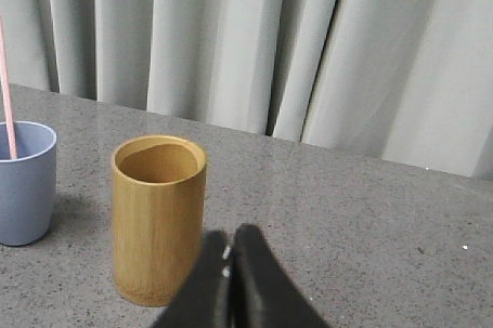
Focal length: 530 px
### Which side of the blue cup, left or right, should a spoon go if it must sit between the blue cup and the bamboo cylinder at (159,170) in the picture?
right

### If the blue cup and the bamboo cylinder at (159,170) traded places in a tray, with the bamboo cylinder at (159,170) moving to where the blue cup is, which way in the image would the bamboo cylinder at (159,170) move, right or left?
left

